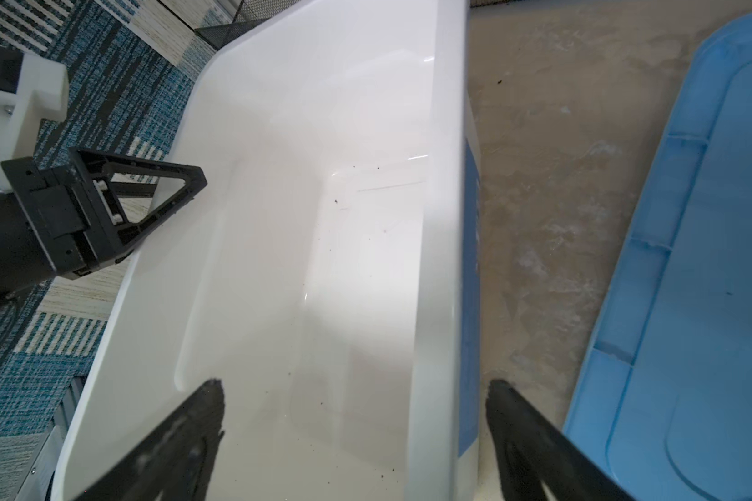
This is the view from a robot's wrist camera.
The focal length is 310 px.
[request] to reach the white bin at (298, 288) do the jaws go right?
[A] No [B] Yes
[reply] [A] No
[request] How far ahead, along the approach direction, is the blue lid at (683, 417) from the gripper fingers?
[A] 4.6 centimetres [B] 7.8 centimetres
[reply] [A] 4.6 centimetres
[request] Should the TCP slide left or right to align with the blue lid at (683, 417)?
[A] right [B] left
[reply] [A] right
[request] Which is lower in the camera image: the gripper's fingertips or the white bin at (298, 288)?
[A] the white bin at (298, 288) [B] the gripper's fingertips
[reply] [B] the gripper's fingertips
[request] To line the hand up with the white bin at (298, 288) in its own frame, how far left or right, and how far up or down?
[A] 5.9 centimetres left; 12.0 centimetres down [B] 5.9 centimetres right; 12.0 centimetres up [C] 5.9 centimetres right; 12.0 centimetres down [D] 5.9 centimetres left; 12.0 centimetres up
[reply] [A] 5.9 centimetres left; 12.0 centimetres down
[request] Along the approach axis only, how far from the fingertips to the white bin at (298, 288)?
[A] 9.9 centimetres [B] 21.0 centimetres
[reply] [B] 21.0 centimetres
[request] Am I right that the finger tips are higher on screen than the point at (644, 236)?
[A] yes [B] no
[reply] [B] no
